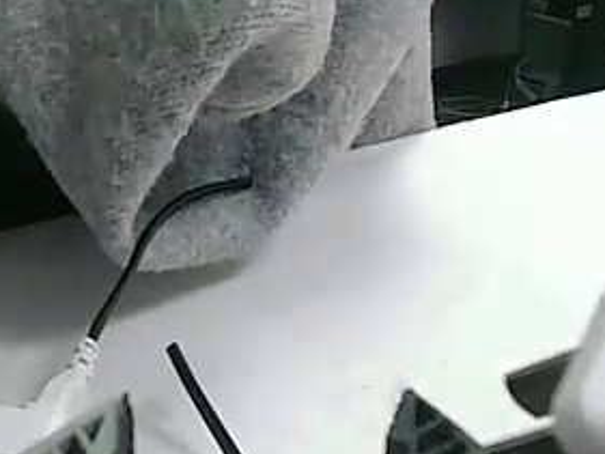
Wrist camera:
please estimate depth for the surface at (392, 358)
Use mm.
Close to 324 millimetres.
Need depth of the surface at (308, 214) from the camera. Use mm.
Roughly 392 millimetres.
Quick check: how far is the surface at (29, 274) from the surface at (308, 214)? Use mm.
Looks like 113 millimetres.
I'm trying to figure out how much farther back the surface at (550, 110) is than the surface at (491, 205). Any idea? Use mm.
About 75 millimetres.
